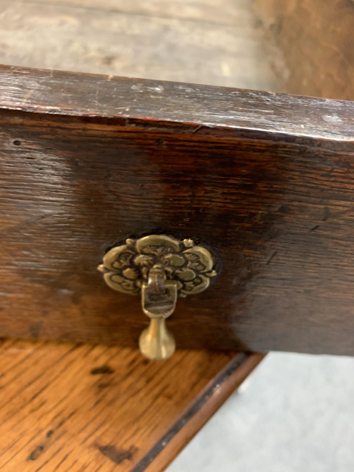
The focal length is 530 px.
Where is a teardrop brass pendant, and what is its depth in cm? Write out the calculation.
Position in the image: (158, 282)
Opposite edges: (155, 359), (160, 234)
Size in the image = sqrt((160 - 155)^2 + (359 - 234)^2) = 125 px
Physical size ≈ 4.3 cm
Distance = focal length * physical size / size in the image = 530 * 4.3 / 125 = 18.2 cm
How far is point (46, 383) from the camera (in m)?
0.235
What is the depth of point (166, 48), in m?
0.244
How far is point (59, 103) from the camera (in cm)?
14.0
